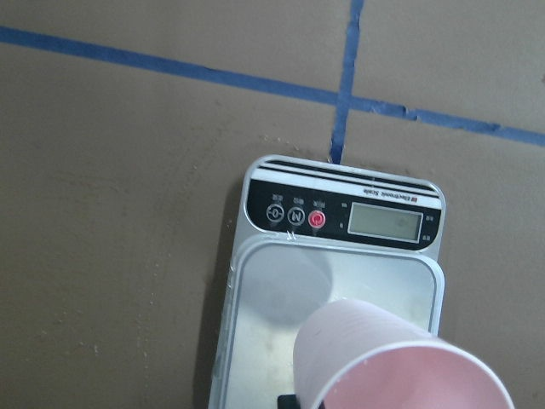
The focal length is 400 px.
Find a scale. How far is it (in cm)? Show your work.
Location: (328, 232)
Edges: (228, 279), (440, 312)
Apparent span = √((440 − 228)² + (312 − 279)²) = 215 px
True span ≈ 14.8 cm
Distance from the camera = focal length × true span ÷ apparent span = 400 × 14.8 ÷ 215 = 27.5 cm
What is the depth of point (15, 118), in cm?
25.0
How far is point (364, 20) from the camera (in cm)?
29.0
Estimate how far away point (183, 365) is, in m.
0.278
